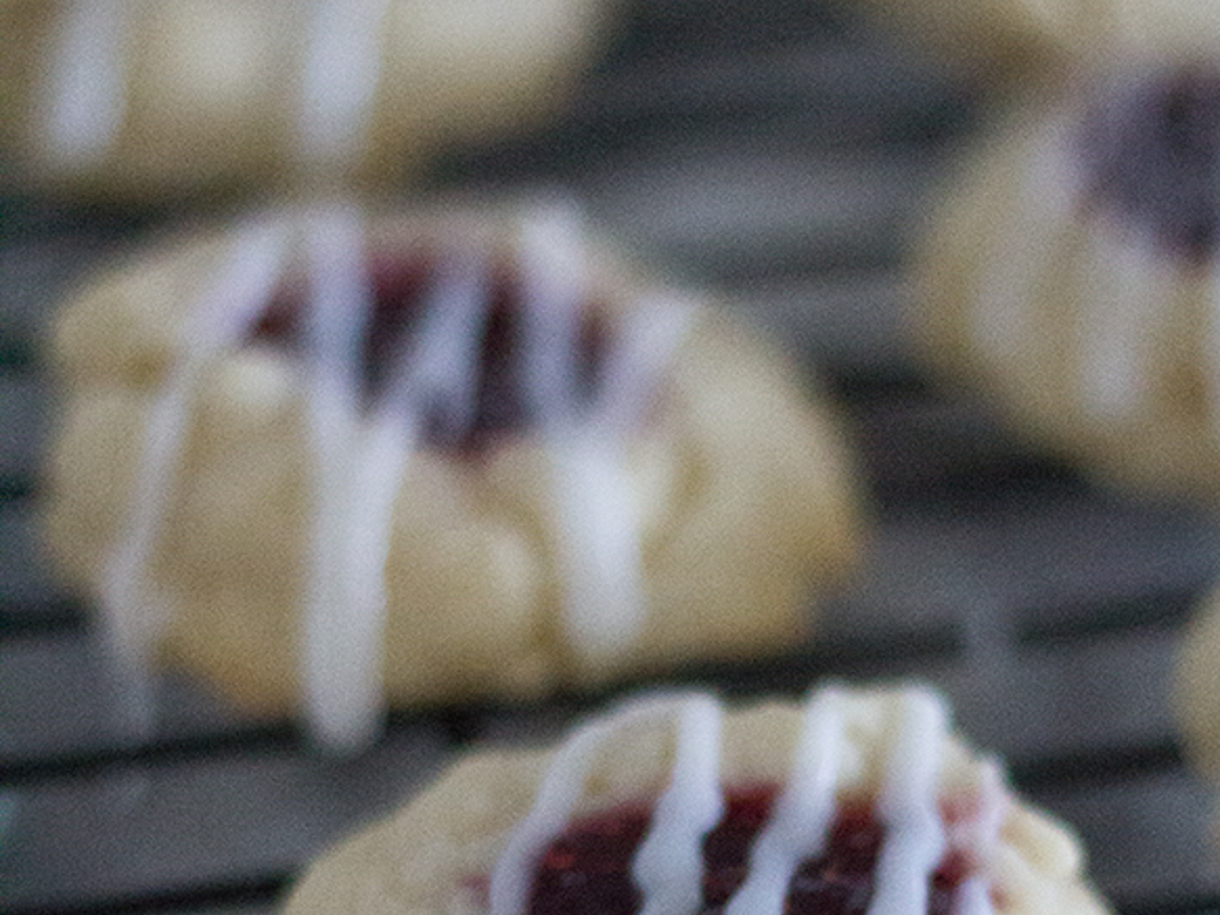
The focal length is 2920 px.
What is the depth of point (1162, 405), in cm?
22.6
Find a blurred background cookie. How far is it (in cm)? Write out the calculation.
Position in the image: (430, 465)
Endpoints: (59, 440), (848, 491)
Size in pixels = √((848 - 59)² + (491 - 440)²) = 791 px
Physical size ≈ 5.7 cm
Depth = focal length · physical size / size in pixels = 2920 · 5.7 / 791 = 21.0 cm
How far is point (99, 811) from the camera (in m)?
0.228
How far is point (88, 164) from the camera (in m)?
0.254
